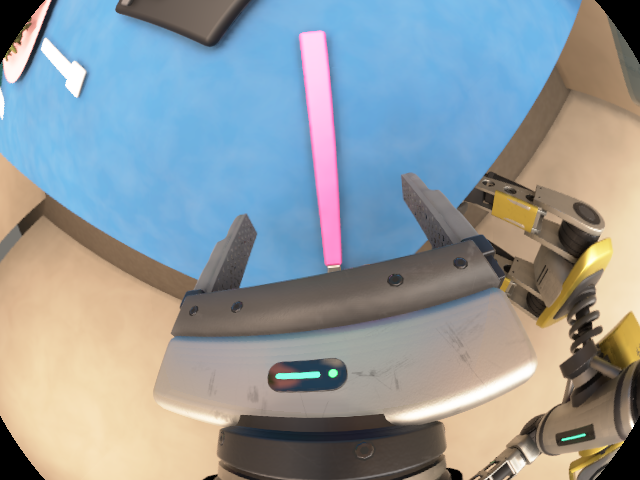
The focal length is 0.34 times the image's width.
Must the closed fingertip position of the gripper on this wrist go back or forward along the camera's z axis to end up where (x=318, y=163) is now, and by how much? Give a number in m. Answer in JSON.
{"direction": "forward", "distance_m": 0.047}

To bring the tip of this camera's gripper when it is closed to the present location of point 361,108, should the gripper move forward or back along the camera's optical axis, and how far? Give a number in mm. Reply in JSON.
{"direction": "forward", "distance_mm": 20}

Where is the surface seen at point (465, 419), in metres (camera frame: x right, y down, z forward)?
(0.727, 0.897, 0.663)

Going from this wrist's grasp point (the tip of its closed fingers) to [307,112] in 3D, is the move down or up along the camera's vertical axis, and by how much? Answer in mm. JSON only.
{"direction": "up", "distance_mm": 90}

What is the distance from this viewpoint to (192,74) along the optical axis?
141 mm

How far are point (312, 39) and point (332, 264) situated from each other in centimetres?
24.6

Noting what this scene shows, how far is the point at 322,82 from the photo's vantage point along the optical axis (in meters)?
0.151

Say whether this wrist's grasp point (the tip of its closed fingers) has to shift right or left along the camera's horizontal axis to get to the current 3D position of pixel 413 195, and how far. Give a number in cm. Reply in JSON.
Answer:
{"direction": "right", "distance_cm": 5.1}

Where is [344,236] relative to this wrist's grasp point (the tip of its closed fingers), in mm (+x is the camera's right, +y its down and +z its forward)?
(26, 20, 110)

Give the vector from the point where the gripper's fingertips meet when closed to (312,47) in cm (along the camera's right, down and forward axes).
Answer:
(-0.9, -13.2, -2.0)

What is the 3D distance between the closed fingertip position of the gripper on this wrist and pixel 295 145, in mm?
82

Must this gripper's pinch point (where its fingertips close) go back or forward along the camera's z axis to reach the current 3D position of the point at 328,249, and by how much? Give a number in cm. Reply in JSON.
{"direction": "forward", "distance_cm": 11.2}

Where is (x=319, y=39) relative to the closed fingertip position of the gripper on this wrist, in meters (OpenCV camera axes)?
(-0.003, -0.138, -0.025)

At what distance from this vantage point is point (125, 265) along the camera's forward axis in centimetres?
136.3

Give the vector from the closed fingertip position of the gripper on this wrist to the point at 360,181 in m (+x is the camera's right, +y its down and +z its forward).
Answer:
(0.039, -0.035, 0.066)

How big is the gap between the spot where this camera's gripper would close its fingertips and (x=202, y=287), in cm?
9.4

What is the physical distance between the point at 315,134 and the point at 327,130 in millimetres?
11

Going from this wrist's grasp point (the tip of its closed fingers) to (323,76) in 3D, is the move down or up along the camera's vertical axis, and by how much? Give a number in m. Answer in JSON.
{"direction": "up", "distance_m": 0.111}

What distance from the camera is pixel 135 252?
1.268m
